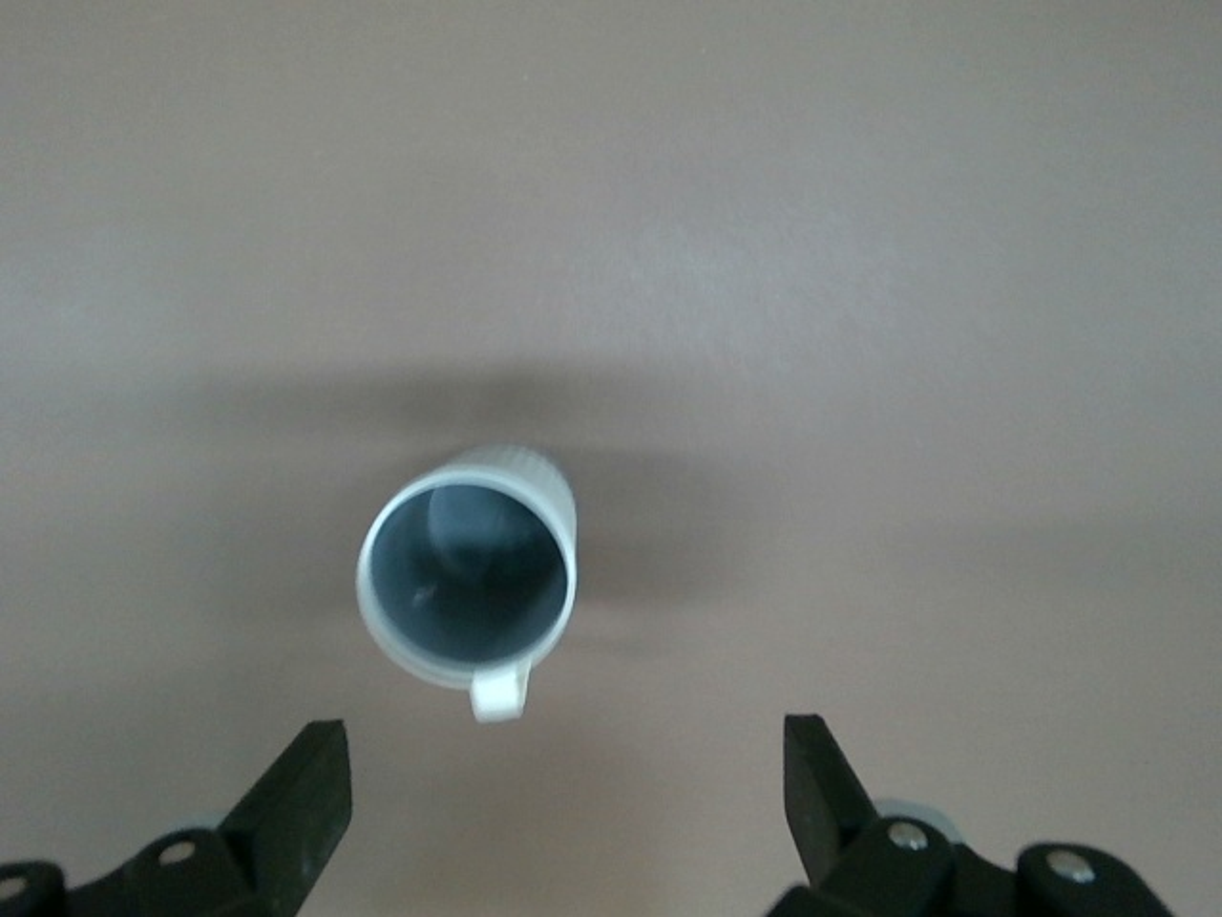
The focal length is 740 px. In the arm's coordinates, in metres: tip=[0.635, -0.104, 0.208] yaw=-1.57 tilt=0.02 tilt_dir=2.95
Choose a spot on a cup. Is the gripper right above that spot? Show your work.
Cup: pixel (468, 558)
Where the gripper would land: (592, 522)
Error right in the image ≈ -0.063 m
Error up in the image ≈ -0.018 m
Image right, in the arm's axes = (cos(yaw), sin(yaw)) = (cos(-1.57), sin(-1.57)) = (0.001, -1.000)
Image up, in the arm's axes = (-sin(yaw), cos(yaw)) = (1.000, 0.001)
Move = error right × image right + error up × image up = -0.063 × (0.001, -1.000) + (-0.018) × (1.000, 0.001) = (-0.018, 0.063) m
New position = tip + move = (0.635, -0.104) + (-0.018, 0.063) = (0.617, -0.041) m
Distance to move = √((-0.018)² + 0.063²) = 0.066 m
Lined up (within 0.02 m)? 0.066 ≥ 0.02, so no
